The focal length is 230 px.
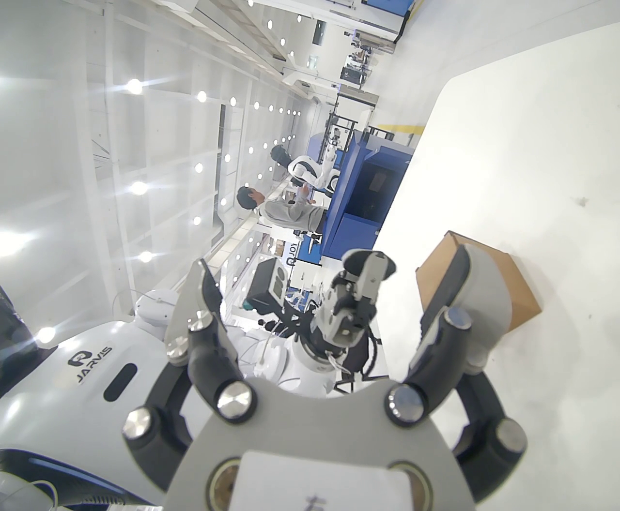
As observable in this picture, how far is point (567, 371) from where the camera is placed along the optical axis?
0.594ft

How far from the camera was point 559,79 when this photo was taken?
26.0cm

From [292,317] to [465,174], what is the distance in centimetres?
37.6

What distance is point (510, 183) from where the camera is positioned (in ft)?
0.989

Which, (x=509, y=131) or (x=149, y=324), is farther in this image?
(x=149, y=324)

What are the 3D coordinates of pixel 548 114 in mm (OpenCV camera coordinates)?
(274, -153, 267)

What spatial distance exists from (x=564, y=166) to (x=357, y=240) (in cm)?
100.9

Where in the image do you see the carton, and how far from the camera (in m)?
[521, 291], 0.234 m

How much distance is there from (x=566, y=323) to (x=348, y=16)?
6037 millimetres

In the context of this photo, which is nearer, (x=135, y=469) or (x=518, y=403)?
(x=518, y=403)

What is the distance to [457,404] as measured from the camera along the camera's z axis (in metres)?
0.280

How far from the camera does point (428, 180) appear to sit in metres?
0.530

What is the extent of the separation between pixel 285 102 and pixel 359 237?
6090mm

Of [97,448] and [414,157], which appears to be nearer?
[97,448]

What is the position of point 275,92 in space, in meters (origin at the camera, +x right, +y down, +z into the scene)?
(-1.162, -3.853, 5.872)

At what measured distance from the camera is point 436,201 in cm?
47.6

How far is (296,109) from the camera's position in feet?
19.938

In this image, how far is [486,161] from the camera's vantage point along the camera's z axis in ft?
1.181
